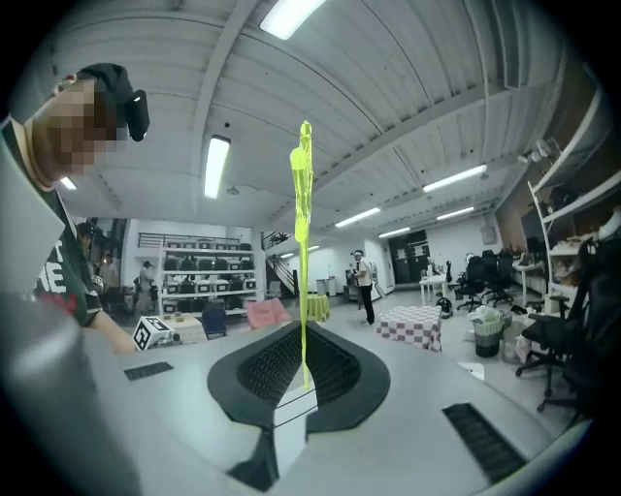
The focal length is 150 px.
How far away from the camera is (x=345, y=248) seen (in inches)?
216.35

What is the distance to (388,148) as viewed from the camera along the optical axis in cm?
156.6

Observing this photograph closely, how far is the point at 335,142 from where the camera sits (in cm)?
173.6

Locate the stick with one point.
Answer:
[303,253]

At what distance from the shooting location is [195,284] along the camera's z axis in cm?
240.5

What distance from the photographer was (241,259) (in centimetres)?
346.5

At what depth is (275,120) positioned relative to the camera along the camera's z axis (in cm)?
133.5

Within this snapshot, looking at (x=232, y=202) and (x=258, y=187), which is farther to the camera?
(x=232, y=202)

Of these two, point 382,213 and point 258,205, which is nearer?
point 258,205

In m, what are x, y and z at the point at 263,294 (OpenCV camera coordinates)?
(-1.113, 1.131, 3.478)

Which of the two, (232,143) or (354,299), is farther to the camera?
(354,299)

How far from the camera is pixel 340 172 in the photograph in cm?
212.8

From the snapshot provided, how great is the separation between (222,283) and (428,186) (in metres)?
4.37

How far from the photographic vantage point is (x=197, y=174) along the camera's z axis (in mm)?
1678

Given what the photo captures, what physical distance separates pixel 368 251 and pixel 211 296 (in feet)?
16.60

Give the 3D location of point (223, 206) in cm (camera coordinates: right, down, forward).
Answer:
(-196.7, -97.3, 307.9)

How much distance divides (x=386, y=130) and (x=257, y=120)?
1.60 metres

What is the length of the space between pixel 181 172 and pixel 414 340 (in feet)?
12.41
